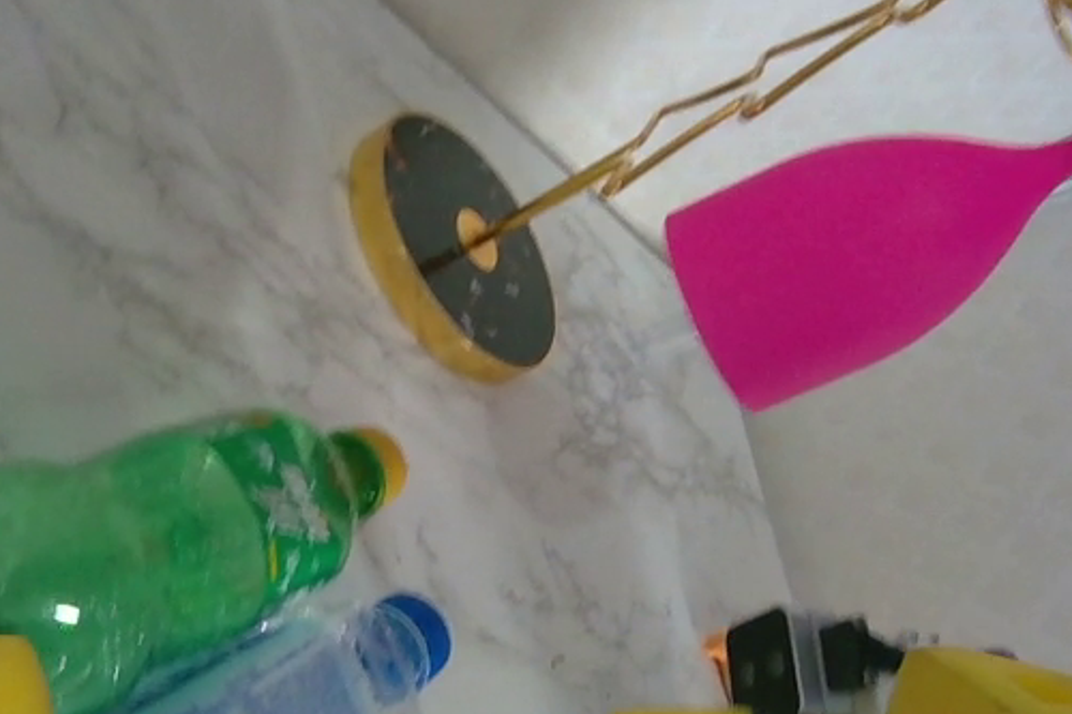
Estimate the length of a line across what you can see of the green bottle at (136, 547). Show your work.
True size ≈ 5.2 cm
Edge pixels: (115, 449), (162, 667)
Size in the image = √((162 - 115)² + (667 - 449)²) = 223 px
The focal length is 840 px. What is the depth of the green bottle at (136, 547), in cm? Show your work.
Distance = focal length · true size / size in the image = 840 · 5.2 / 223 = 19.6 cm
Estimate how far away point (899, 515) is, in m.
0.759
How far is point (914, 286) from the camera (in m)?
0.265
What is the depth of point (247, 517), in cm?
21.1
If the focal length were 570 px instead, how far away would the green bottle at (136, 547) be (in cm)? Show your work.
Distance = focal length · true size / size in the image = 570 · 5.2 / 223 = 13.3 cm
